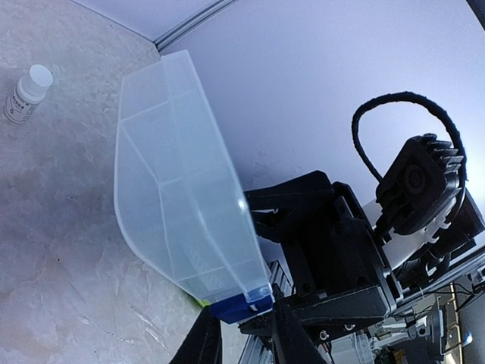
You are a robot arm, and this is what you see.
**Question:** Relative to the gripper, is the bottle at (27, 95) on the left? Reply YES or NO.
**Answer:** YES.

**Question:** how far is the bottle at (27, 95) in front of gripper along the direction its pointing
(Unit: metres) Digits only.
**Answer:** 0.14

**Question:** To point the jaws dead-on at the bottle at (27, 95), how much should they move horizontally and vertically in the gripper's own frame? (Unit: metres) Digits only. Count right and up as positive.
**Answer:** -0.20, 0.08

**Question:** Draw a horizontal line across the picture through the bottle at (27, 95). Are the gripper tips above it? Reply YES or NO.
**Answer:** NO.

